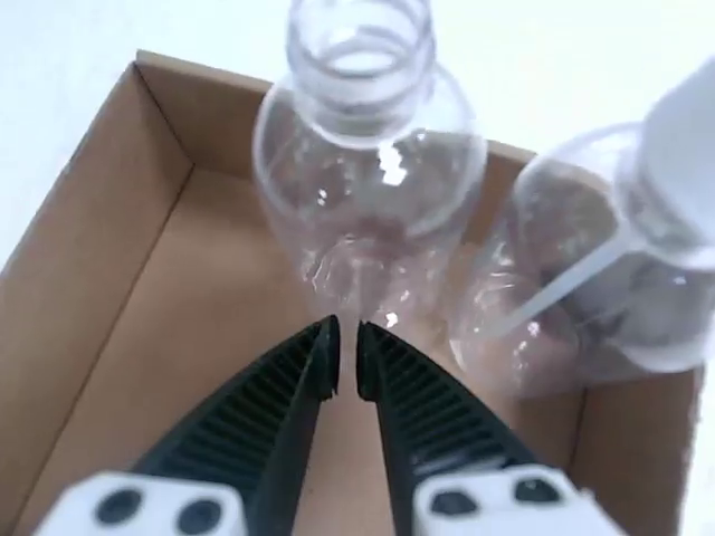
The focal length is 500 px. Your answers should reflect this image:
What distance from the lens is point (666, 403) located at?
0.12 meters

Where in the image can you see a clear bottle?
(369, 190)

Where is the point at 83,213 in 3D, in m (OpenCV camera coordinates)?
(-0.078, -0.015, 0.140)

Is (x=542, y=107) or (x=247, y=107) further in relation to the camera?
(x=542, y=107)

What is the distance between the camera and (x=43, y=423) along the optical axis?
148mm

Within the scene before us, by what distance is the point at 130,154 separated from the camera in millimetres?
151

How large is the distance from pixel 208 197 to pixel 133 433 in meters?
0.08

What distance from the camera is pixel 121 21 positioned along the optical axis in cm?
21.2

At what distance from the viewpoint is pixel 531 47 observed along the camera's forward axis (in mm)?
206

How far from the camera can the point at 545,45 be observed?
0.678ft

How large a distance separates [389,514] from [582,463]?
5.9 centimetres

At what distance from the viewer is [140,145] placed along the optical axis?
155 mm

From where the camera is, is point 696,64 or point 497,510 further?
point 696,64

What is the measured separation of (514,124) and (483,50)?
0.04m

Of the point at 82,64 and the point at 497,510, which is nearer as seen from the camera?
the point at 497,510

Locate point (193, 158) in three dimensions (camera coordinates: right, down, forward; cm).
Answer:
(-6.2, -4.0, 18.2)

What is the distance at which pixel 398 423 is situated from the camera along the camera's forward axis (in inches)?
3.84
